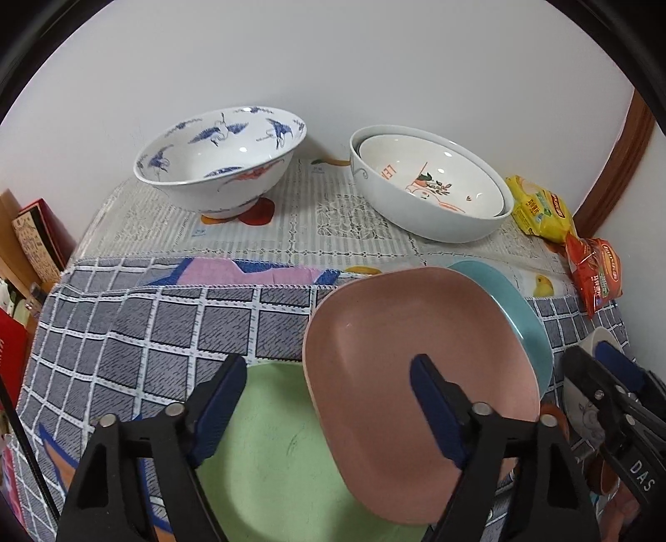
From where this photo was taken, how far away is the pink plate at [399, 334], in centimeters? Roughly is fine. Answer: The pink plate at [399, 334] sits about 15 cm away.
From the camera, how far is the green plate at [266, 450], in centimeters? Roughly is fine. Answer: I'd estimate 14 cm.
Of the surface at [257, 476] and the blue-patterned bowl at [218, 159], which has the smaller depth? Answer: The surface at [257, 476], by the look of it.
Depth to the surface at [262, 122], please. Answer in centimeters. Roughly is fine. Answer: 26 cm, roughly.
From where this photo was taken, how far away is the surface at [224, 252], in centimeters? Roughly is fine. Answer: I'd say 23 cm.
So how far away from us is the surface at [204, 100] in this picture, in centimeters? Roughly is fine. Answer: Around 24 cm.
What's the z-distance of the surface at [308, 315] from the camera, in centimeters? Roughly is fine. Answer: About 19 cm.
